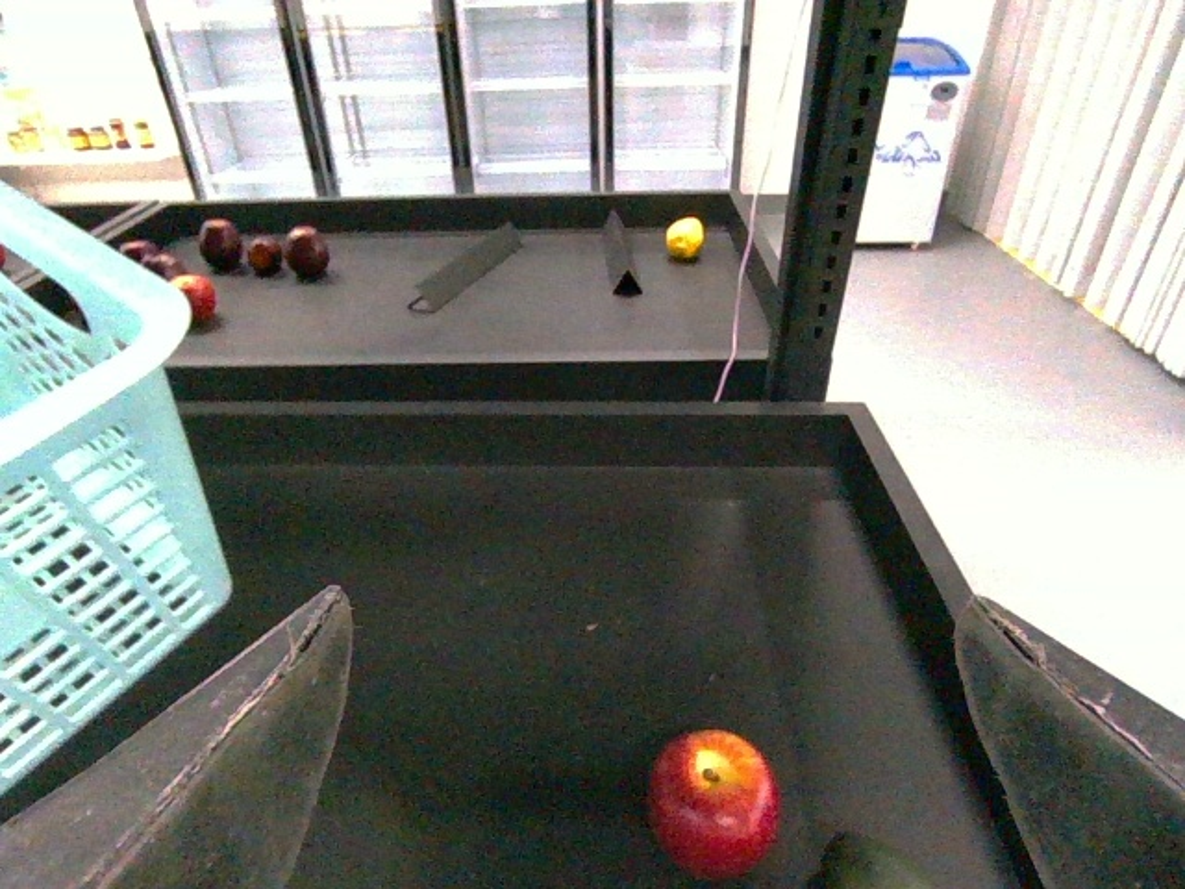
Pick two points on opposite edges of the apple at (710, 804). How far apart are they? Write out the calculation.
Physical span ~ 7.7 cm
Endpoints: (650, 804), (778, 804)
Span in the image = 778 - 650 = 128 px
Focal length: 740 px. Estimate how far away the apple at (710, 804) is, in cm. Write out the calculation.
Depth = focal length * physical span / span in the image = 740 * 7.7 / 128 = 44.5 cm
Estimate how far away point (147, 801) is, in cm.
6.3
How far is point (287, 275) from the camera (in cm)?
134.2
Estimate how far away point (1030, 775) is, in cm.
8.5
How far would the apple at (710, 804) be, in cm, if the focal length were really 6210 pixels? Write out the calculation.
Depth = focal length * physical span / span in the image = 6210 * 7.7 / 128 = 373.6 cm
